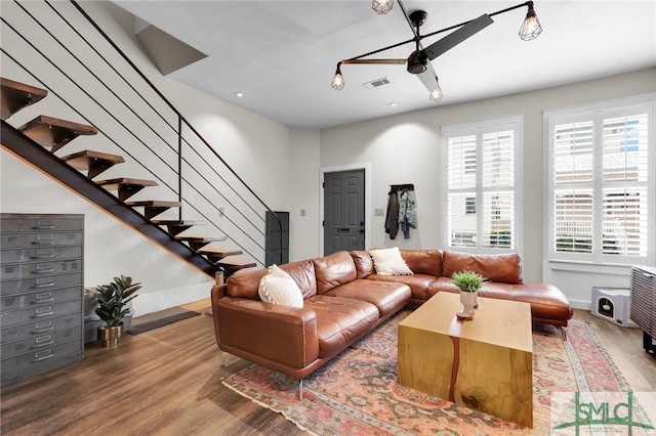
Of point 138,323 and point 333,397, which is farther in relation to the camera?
point 138,323

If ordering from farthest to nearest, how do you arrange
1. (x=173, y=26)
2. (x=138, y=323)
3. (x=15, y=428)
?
(x=138, y=323) > (x=173, y=26) > (x=15, y=428)

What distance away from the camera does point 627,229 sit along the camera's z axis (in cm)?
370

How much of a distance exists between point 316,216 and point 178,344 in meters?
3.68

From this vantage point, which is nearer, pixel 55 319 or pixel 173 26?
pixel 55 319

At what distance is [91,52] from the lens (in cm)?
328

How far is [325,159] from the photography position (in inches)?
240

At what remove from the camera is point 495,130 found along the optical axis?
177 inches

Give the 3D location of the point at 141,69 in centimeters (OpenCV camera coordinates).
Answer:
(-232, -186, 371)

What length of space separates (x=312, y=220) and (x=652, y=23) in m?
5.10

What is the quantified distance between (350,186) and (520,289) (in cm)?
333

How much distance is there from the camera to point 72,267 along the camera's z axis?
246 centimetres

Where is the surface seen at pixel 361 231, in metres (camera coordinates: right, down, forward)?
(0.63, 0.26, 5.62)

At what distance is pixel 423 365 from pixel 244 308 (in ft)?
4.35

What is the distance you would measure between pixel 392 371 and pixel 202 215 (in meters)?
3.38

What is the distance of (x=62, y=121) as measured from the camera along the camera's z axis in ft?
6.92

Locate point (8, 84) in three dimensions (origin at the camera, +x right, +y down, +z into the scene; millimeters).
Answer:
(-1986, -832, 1845)

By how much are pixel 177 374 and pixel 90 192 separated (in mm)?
1785

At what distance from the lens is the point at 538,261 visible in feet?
13.9

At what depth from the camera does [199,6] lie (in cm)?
259

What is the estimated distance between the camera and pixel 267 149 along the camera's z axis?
18.3 ft

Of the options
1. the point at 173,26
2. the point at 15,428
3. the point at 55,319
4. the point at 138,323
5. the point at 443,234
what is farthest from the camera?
the point at 443,234

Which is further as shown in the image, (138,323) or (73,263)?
(138,323)
